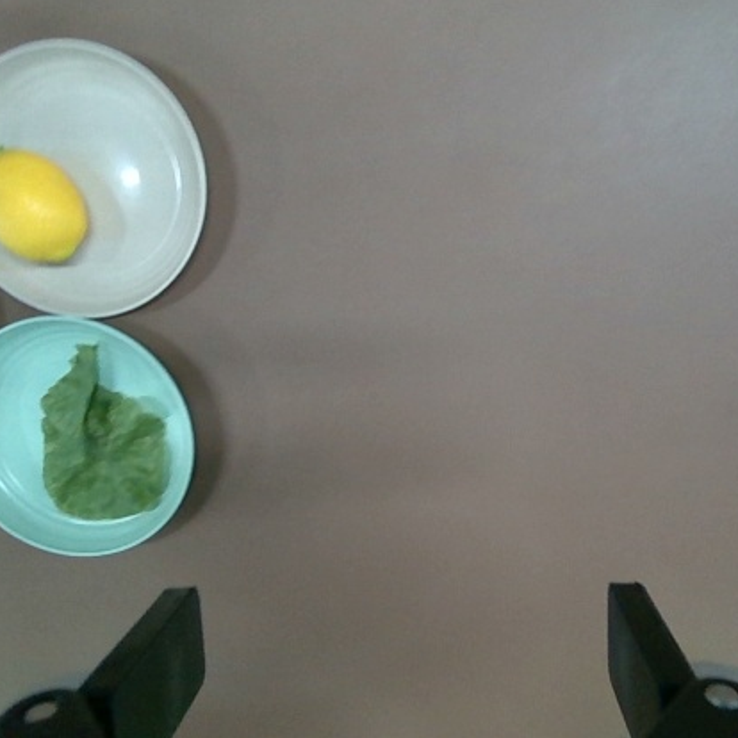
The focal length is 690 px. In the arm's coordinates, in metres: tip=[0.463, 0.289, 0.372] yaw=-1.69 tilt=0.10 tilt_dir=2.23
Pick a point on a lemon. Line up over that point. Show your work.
Lemon: pixel (29, 204)
Where the gripper would land: (468, 327)
Offset right in the picture ≈ -0.303 m
Offset up in the picture ≈ 0.098 m
Picture right, in the arm's axes = (cos(yaw), sin(yaw)) = (cos(-1.69), sin(-1.69)) = (-0.119, -0.993)
Picture up, in the arm's axes = (-sin(yaw), cos(yaw)) = (0.993, -0.119)
Move = offset right × picture right + offset up × picture up = -0.303 × (-0.119, -0.993) + 0.098 × (0.993, -0.119) = (0.133, 0.289) m
New position = tip + move = (0.463, 0.289) + (0.133, 0.289) = (0.596, 0.578) m
Distance to move = √(0.133² + 0.289²) = 0.318 m
Already lined up (within 0.02 m)? 0.318 ≥ 0.02, so no
